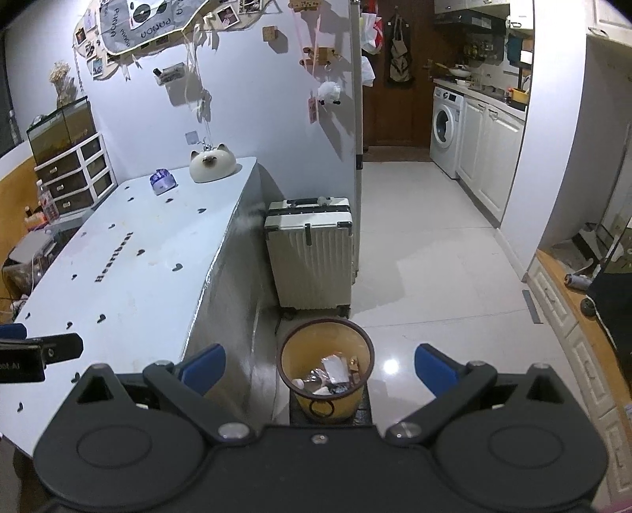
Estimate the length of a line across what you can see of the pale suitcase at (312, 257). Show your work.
Actual span ≈ 34.0 cm
Opposite edges: (269, 257), (352, 257)
Span in pixels = 352 - 269 = 83 px
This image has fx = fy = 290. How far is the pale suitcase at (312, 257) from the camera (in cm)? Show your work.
Distance from the camera = focal length × actual span / span in pixels = 290 × 34.0 / 83 = 118.8 cm
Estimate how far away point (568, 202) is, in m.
1.13
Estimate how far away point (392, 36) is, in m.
2.18
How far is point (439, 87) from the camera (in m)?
2.31
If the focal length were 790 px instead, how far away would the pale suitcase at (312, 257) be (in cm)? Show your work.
Distance from the camera = focal length × actual span / span in pixels = 790 × 34.0 / 83 = 323.6 cm
